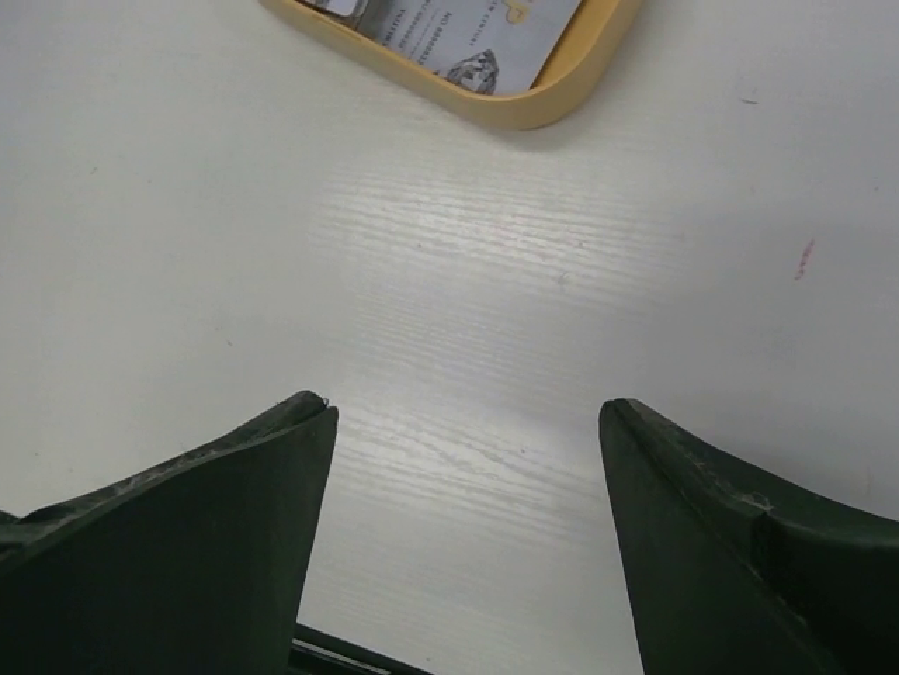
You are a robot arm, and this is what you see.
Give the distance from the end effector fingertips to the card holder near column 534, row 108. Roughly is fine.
approximately 138 mm
